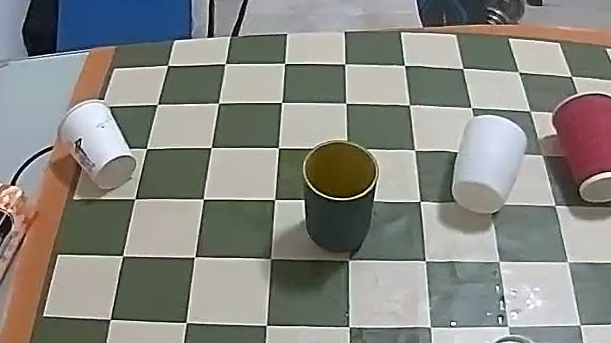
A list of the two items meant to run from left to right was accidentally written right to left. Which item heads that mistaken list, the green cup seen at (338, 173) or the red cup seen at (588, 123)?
the red cup
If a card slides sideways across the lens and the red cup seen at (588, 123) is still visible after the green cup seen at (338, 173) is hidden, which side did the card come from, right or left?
left
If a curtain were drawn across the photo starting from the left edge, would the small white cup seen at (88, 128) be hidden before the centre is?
yes
